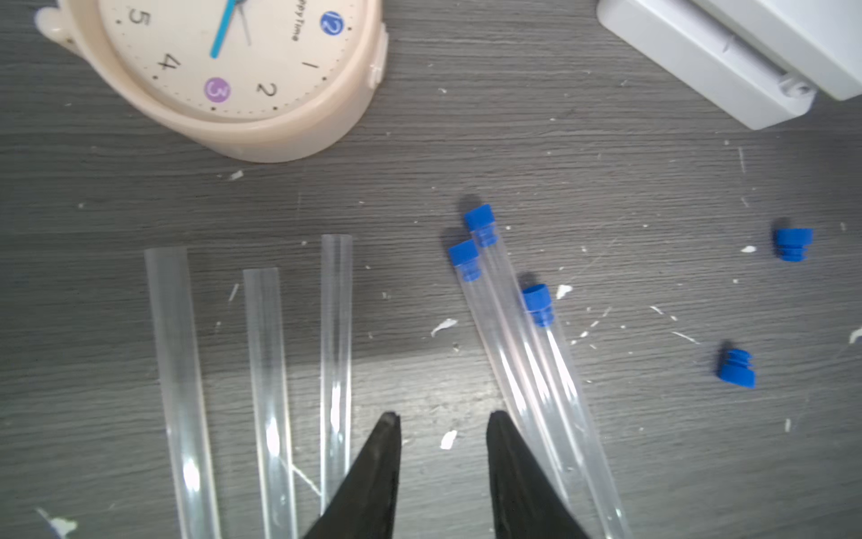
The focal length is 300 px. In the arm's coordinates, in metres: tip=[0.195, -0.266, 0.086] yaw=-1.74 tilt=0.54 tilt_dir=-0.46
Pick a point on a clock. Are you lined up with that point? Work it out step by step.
Clock: pixel (233, 70)
Going straight down, the gripper lands at: (412, 363)
Gap right in the picture ≈ -0.081 m
Gap up in the picture ≈ 0.129 m
Picture right, in the arm's axes = (cos(yaw), sin(yaw)) = (cos(-1.74), sin(-1.74)) = (-0.168, -0.986)
Picture up, in the arm's axes = (-sin(yaw), cos(yaw)) = (0.986, -0.168)
Move = gap right * picture right + gap up * picture up = -0.081 * (-0.168, -0.986) + 0.129 * (0.986, -0.168) = (0.141, 0.058) m
Target = tip + move = (0.195, -0.266) + (0.141, 0.058) = (0.336, -0.208) m
Distance to move = sqrt(0.141^2 + 0.058^2) = 0.152 m
Lined up (within 0.02 m)? 0.152 >= 0.02, so no
